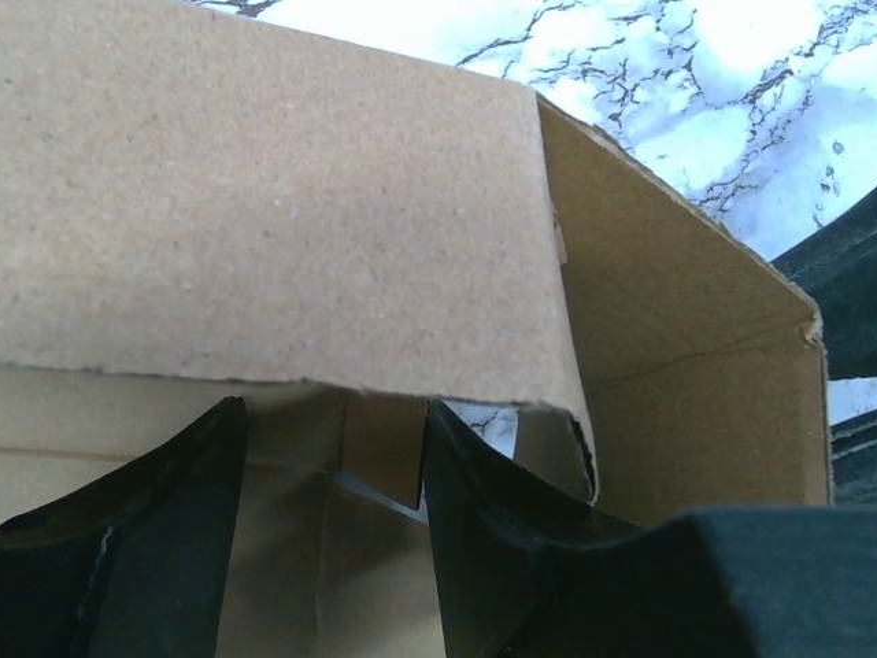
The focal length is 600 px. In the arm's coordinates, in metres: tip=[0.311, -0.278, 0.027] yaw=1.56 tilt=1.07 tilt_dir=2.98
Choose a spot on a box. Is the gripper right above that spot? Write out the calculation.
Box: at (139, 209)
Spot straight below the gripper: (331, 411)
Error right in the picture ~ -0.042 m
Error up in the picture ~ 0.021 m
Picture right, in the arm's axes = (cos(yaw), sin(yaw)) = (cos(1.56), sin(1.56)) = (0.011, 1.000)
Picture up, in the arm's axes = (-sin(yaw), cos(yaw)) = (-1.000, 0.011)
Move = error right * picture right + error up * picture up = -0.042 * (0.011, 1.000) + 0.021 * (-1.000, 0.011) = (-0.021, -0.042) m
Goal = tip + move = (0.311, -0.278) + (-0.021, -0.042) = (0.290, -0.320) m
Length of the move = sqrt((-0.021)**2 + (-0.042)**2) = 0.047 m
Lined up (within 0.02 m)? 0.047 >= 0.02, so no
